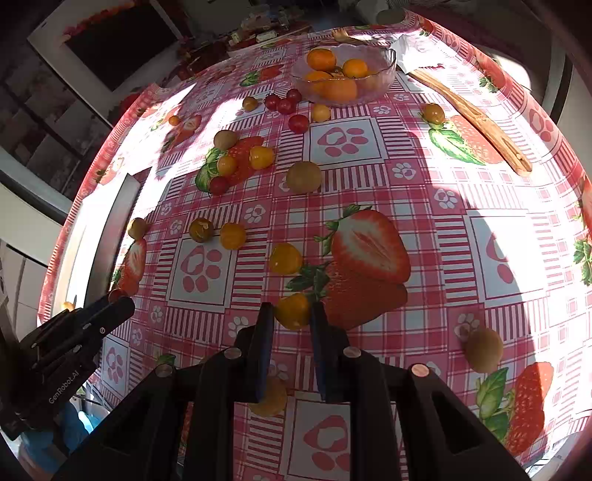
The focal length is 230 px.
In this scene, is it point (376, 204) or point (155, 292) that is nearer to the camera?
point (376, 204)

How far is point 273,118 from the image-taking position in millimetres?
242

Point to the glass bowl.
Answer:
(344, 80)

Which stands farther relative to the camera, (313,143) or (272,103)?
(272,103)

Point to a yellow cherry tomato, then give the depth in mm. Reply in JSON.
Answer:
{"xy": [292, 310], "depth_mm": 117}

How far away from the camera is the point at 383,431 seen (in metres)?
0.039

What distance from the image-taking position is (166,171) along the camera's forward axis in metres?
0.278

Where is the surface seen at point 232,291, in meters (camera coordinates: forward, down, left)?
(0.168, 0.030, 0.044)

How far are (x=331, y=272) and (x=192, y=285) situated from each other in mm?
118

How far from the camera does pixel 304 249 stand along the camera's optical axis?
0.534 ft

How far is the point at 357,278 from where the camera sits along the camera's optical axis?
0.465ft

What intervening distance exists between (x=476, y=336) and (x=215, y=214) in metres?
0.232

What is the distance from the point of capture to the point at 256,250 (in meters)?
0.175

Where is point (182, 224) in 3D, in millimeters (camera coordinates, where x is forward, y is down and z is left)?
(218, -29, 113)

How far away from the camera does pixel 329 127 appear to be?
0.205 meters

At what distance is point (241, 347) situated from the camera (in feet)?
0.260

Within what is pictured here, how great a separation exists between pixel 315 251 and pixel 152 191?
0.255 meters

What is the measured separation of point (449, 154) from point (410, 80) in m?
0.150

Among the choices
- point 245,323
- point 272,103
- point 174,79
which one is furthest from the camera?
point 174,79
